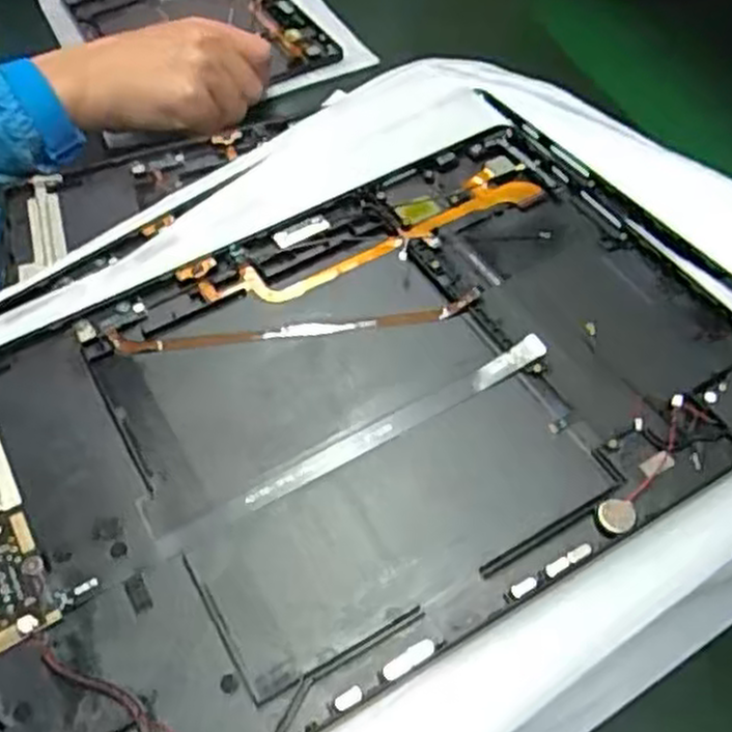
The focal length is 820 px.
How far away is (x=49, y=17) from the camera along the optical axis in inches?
25.03

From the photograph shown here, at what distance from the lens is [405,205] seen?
0.295 m

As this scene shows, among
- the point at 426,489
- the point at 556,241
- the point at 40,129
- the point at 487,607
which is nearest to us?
the point at 487,607

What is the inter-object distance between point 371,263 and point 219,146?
0.420 feet

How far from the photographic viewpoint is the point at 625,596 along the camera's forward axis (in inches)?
8.32

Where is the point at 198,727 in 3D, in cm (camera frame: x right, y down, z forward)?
(-4.0, 8.7, 19.6)

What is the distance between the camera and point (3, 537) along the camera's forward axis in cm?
22.6

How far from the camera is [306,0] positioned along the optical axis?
603 millimetres

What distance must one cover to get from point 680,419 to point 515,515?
5.7 cm

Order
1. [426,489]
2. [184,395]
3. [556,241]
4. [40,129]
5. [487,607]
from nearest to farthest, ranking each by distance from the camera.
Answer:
[487,607]
[426,489]
[184,395]
[556,241]
[40,129]

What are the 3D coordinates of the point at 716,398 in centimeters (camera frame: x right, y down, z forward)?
(10.1, 0.9, 24.0)

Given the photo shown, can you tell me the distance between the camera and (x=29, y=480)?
239 mm

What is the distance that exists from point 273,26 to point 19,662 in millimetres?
499

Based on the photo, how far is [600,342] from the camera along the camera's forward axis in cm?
25.5

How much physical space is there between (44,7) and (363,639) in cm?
60.4

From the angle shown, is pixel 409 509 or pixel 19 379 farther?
pixel 19 379

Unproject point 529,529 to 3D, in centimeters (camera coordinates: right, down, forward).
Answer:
(4.4, 4.4, 22.1)

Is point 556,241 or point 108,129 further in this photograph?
point 108,129

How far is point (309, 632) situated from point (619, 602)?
7.9 cm

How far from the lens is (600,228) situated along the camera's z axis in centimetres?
28.6

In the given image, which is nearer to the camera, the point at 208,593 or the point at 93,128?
the point at 208,593

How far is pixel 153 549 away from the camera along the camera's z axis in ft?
0.733

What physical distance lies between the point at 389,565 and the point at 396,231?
12.3 centimetres
